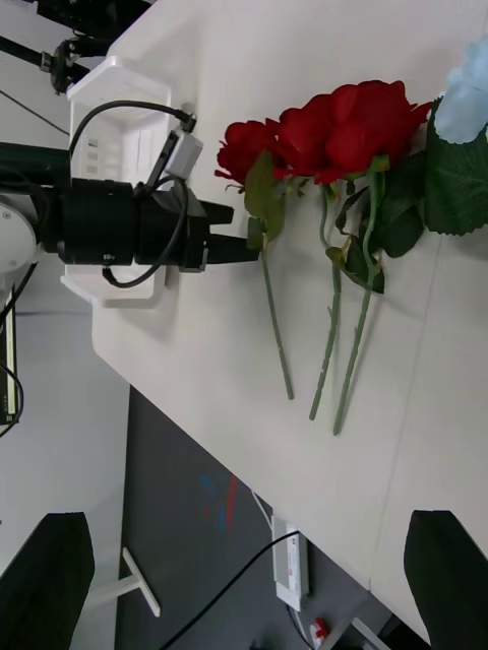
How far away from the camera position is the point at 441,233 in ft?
0.940

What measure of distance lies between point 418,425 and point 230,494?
5.684ft

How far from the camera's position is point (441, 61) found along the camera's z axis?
0.313 m

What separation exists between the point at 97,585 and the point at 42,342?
6.517ft

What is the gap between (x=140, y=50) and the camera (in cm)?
76.5

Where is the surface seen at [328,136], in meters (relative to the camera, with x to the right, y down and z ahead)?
(0.071, -0.150, 0.313)

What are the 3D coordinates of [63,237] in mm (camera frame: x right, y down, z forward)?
(-164, -84, 372)

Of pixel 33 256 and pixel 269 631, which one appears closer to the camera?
pixel 33 256

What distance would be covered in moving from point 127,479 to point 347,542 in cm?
283.1

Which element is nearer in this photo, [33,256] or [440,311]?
[440,311]

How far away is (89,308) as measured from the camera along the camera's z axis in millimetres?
2430

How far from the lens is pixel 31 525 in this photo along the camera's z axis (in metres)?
2.536

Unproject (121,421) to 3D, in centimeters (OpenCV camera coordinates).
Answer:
(-81.7, 66.6, 277.8)

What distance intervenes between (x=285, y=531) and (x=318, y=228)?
1406mm

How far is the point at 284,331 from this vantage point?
1.522ft

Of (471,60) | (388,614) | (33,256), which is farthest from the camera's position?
(388,614)

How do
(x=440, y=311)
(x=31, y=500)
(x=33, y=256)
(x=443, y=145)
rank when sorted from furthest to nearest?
(x=31, y=500)
(x=33, y=256)
(x=440, y=311)
(x=443, y=145)

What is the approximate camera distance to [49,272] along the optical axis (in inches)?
87.73

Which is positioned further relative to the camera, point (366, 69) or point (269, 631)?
point (269, 631)

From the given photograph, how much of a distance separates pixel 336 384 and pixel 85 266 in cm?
61.2

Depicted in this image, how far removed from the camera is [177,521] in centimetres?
233.6

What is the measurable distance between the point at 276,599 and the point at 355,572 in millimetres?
1559

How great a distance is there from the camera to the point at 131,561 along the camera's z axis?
2862 millimetres
